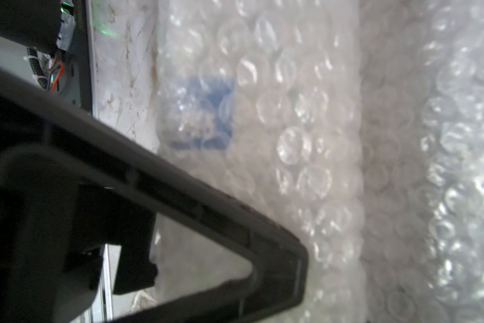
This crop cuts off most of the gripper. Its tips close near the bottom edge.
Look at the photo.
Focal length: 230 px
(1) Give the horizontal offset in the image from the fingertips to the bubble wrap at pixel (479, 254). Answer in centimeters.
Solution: right 8.0 cm
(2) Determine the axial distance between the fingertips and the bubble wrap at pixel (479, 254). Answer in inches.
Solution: about 0.2 in
